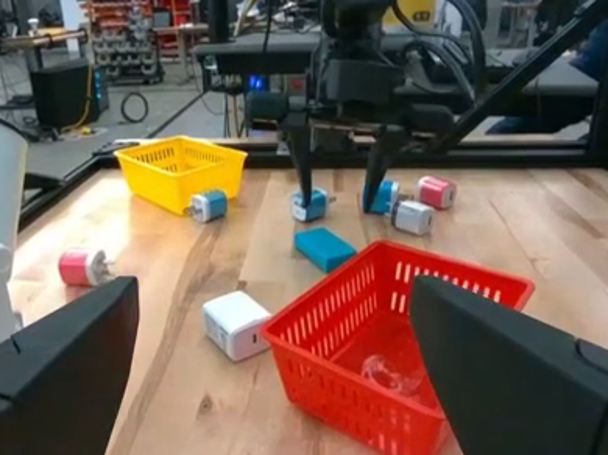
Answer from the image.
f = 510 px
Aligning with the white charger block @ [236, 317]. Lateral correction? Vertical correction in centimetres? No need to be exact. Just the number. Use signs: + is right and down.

-1, 14

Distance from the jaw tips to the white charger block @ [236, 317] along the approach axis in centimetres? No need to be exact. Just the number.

22

